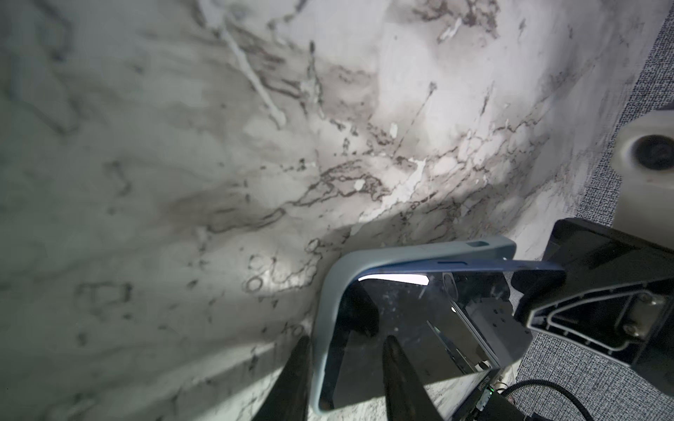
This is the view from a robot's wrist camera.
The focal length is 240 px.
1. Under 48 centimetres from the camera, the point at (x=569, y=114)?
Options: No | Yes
Yes
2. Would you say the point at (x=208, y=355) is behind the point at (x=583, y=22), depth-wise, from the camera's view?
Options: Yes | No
No
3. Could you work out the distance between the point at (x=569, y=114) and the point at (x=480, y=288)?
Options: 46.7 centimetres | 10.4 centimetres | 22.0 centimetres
22.0 centimetres
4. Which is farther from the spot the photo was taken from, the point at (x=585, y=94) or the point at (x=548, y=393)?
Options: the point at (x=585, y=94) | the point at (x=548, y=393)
the point at (x=548, y=393)
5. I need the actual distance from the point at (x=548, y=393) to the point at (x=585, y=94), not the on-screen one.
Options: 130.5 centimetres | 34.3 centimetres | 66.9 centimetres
66.9 centimetres
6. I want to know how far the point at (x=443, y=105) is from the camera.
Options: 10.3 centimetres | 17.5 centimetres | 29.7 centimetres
10.3 centimetres
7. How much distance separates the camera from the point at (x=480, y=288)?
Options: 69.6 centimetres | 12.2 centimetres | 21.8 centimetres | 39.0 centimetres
12.2 centimetres
